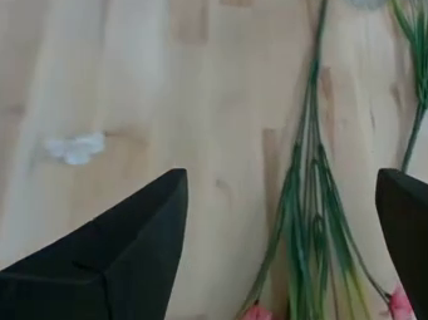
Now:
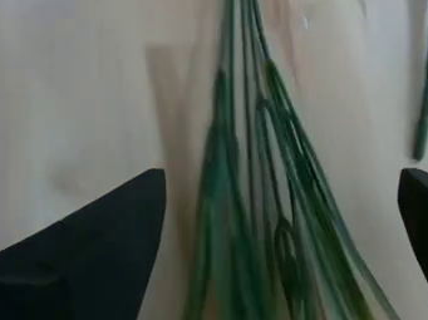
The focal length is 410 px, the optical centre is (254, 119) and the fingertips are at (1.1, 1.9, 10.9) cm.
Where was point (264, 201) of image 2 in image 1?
[310, 205]
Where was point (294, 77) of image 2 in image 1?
[332, 152]
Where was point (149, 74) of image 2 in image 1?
[262, 141]
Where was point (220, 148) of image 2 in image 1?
[292, 177]
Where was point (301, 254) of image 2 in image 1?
[325, 232]
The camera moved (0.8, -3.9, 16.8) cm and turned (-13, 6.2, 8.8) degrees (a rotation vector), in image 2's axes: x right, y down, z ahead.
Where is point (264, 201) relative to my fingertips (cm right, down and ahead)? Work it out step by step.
Match in image 1: (310, 205)
Lens distortion: small
With the camera's turn undone = (310, 205) rotated by (13, -6.2, -8.8) degrees = (270, 105)
Shift in y = 105 - 201 = -96 px
Pixels from centre = 105 - 119 = -14 px
Depth = (focal length × move down - pixels from centre × move ahead) / shift = (410 × (-3.9) - (-14) × 16.8) / (-96) = (-1599 - (-235.2)) / (-96) = -1363.8 / (-96) = 14.2 cm
Right of the camera = (x - centre x) × depth / focal length = (264 - 254) × 14.2 / 410 = 0.3 cm
Down from the camera = (y - centre y) × depth / focal length = (201 - 119) × 14.2 / 410 = 2.8 cm
From the fingertips = (right, down, depth) - fingertips = (0.3, 2.8, 14.2) - (1.1, 1.9, 10.9) = (-0.8, 0.9, 3.3) cm
Between the fingers? no
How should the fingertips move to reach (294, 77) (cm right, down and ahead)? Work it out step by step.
Match in image 1: (332, 152)
Lens distortion: small
With the camera's turn undone = (332, 152) rotated by (13, -6.2, -8.8) degrees = (284, 50)
Shift in y = 50 - 77 = -27 px
Pixels from centre = 50 - 119 = -69 px
Depth = (focal length × move down - pixels from centre × move ahead) / shift = (410 × (-3.9) - (-69) × 16.8) / (-27) = (-1599 - (-1159.2)) / (-27) = -439.8 / (-27) = 16.3 cm
Right of the camera = (x - centre x) × depth / focal length = (294 - 254) × 16.3 / 410 = 1.6 cm
Down from the camera = (y - centre y) × depth / focal length = (77 - 119) × 16.3 / 410 = -1.7 cm
From the fingertips = (right, down, depth) - fingertips = (1.6, -1.7, 16.3) - (1.1, 1.9, 10.9) = (0.5, -3.6, 5.4) cm
Between the fingers? no
